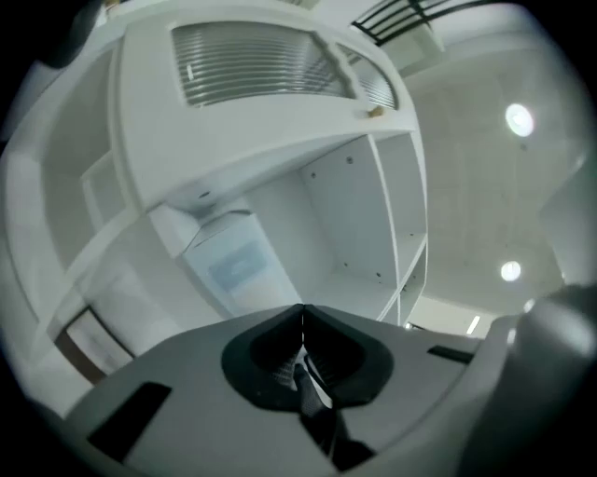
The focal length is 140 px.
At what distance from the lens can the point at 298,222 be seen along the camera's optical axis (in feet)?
1.37

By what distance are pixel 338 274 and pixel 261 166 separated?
437mm

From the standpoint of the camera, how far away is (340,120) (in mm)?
153

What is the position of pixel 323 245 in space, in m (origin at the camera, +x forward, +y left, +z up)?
(0.477, -0.081, -0.030)

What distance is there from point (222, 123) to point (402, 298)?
2.589 feet

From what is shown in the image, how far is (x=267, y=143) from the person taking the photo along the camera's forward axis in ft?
0.37

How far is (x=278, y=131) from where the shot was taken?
0.12 meters

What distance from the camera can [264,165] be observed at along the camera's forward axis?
167mm

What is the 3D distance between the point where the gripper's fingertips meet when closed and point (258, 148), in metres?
0.14

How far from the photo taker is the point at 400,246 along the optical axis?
0.46m

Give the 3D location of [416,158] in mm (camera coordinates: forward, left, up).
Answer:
(354, -390, 261)

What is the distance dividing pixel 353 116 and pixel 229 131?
18.0cm

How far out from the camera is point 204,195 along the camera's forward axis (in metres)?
0.15

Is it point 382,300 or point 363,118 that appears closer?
point 363,118

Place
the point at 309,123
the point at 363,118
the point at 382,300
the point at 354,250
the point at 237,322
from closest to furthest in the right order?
the point at 237,322
the point at 309,123
the point at 363,118
the point at 382,300
the point at 354,250

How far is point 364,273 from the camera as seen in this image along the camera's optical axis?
408 millimetres

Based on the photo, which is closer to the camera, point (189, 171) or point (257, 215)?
point (189, 171)

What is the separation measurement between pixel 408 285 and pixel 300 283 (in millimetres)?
549

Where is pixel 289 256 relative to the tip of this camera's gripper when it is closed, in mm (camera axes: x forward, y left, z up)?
(304, 38, -6)

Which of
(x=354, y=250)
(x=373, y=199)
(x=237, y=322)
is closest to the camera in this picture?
(x=237, y=322)

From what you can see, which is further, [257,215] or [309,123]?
[257,215]

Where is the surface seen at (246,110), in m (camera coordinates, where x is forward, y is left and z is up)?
(0.096, 0.047, 0.112)

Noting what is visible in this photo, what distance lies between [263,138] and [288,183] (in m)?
0.29

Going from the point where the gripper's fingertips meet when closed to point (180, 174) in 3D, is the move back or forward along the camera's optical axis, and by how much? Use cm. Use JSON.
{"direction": "back", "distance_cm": 3.0}

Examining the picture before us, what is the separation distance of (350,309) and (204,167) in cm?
41.3

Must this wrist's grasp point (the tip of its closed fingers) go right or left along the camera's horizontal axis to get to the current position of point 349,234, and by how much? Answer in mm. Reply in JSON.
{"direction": "right", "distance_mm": 130}

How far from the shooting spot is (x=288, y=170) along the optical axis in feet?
1.07
